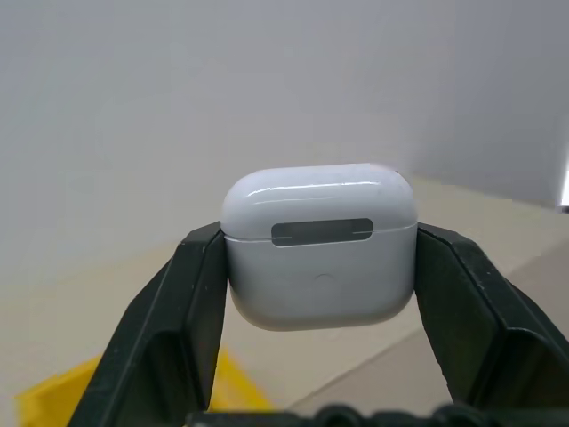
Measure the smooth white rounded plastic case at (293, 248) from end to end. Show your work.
Real span ≈ 4.7 cm
Edges: (228, 253), (415, 241)
Apparent span = √((415 − 228)² + (253 − 241)²) = 187 px
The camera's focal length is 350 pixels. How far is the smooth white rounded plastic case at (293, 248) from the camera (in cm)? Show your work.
Distance from the camera = focal length × real span / apparent span = 350 × 4.7 / 187 = 8.8 cm
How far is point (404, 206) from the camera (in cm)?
8.4
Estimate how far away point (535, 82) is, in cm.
81.6
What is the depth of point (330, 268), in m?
0.09
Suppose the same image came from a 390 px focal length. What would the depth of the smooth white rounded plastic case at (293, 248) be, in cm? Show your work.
Distance from the camera = focal length × real span / apparent span = 390 × 4.7 / 187 = 9.8 cm
